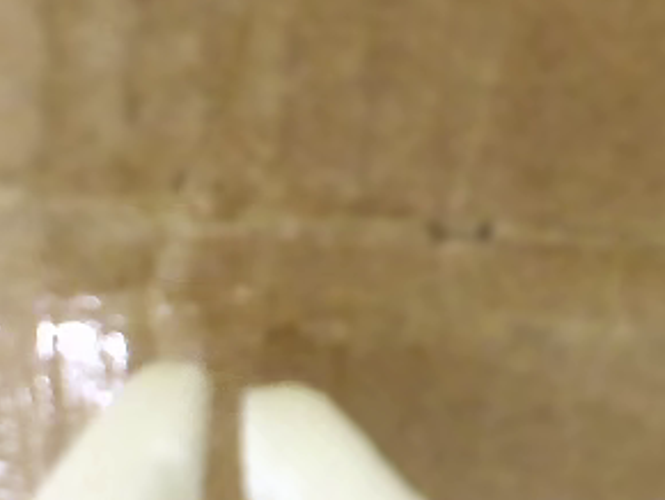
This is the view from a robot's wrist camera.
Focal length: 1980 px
**Where along the depth axis is the spot at pixel [544, 49], counting from the camera?**
about 114 mm

**Where along the depth axis is the spot at pixel [255, 280], counting from the camera?**
about 119 mm

**Estimate the distance between the camera and the spot at pixel [193, 166].**
about 115 mm

**What's the camera depth reading for the spot at pixel [365, 358]?**
about 123 mm

**What is the depth value of the spot at pixel [28, 141]?**
about 113 mm

**Work out how far the spot at pixel [255, 97] is from the camera's viewpoint.**
about 114 mm

